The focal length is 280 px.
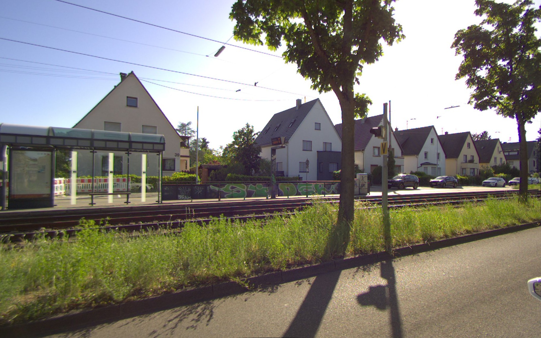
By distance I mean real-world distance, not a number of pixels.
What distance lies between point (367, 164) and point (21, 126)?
4120 centimetres

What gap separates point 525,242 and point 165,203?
11.9m

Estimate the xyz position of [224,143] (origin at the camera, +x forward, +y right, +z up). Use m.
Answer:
(34.97, -6.07, 3.32)

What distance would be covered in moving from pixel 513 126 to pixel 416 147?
138 feet

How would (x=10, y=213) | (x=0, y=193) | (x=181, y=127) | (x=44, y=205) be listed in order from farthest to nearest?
(x=181, y=127) > (x=44, y=205) > (x=0, y=193) > (x=10, y=213)

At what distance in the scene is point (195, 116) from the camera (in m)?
23.7

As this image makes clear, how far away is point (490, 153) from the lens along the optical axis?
213 ft

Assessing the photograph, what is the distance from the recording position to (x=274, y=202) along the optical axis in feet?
45.8

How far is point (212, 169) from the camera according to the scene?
3131cm

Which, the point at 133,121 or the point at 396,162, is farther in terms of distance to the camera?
the point at 396,162

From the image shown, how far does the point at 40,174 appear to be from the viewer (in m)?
10.7

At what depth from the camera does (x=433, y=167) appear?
50981mm

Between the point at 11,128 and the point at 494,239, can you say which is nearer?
the point at 494,239

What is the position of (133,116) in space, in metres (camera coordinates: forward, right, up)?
(27.06, -13.59, 5.15)

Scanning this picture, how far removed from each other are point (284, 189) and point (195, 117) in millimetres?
11570

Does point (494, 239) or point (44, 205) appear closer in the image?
point (494, 239)

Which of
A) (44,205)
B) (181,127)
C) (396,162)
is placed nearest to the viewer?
(44,205)

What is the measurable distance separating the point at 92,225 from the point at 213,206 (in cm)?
486

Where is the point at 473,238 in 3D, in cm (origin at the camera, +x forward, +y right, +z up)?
(644, 466, -151)

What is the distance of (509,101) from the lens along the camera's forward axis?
1110cm

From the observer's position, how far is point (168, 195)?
13.2 meters

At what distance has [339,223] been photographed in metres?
6.15

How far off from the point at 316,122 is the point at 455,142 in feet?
127
